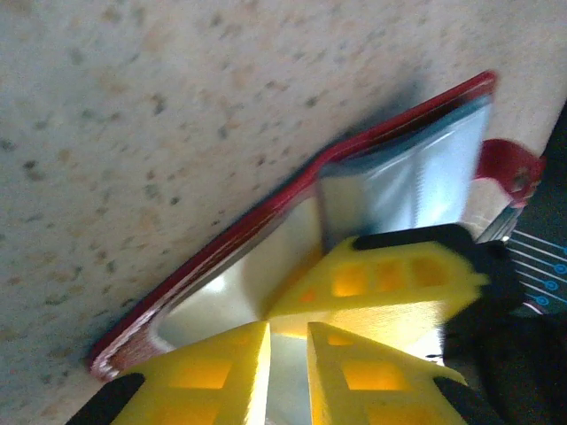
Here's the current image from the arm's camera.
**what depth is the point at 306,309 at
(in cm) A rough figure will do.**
11

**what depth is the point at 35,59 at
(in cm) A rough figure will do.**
5

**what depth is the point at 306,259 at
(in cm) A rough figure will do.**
12

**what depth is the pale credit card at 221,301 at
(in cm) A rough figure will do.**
10

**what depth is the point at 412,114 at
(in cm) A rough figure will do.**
12

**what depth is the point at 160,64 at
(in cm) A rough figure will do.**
6

